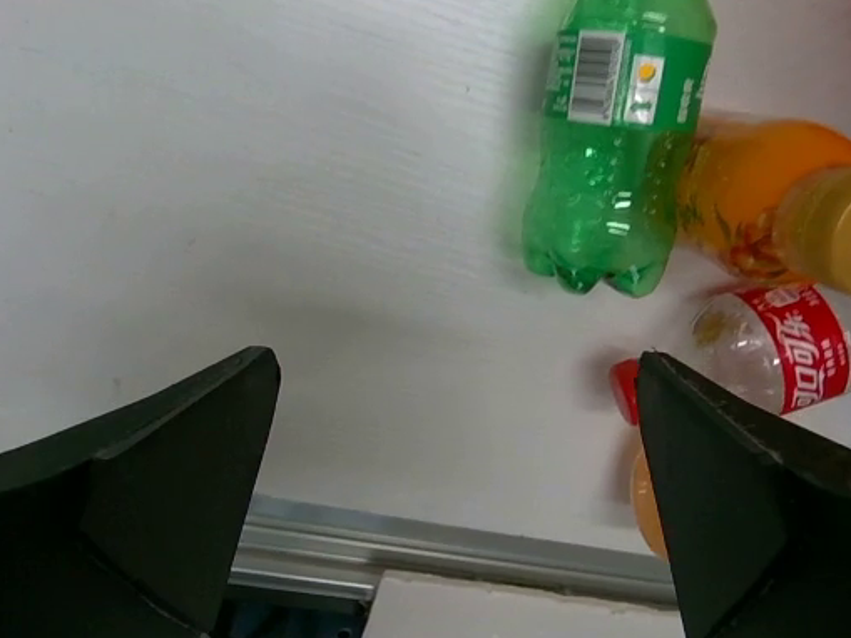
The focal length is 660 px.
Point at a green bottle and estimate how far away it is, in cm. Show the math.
Position in the image: (636, 37)
Edge pixels: (550, 71), (699, 100)
Size in pixels = sqrt((699 - 550)^2 + (100 - 71)^2) = 152 px
True size: about 5.5 cm
Depth = focal length * true size / size in pixels = 660 * 5.5 / 152 = 23.9 cm
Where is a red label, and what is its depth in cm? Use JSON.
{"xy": [800, 321], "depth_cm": 27.8}
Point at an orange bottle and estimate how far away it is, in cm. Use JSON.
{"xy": [781, 199], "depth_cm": 22.1}
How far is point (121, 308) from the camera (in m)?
0.28
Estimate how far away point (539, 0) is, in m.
0.27
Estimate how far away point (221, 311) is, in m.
0.29
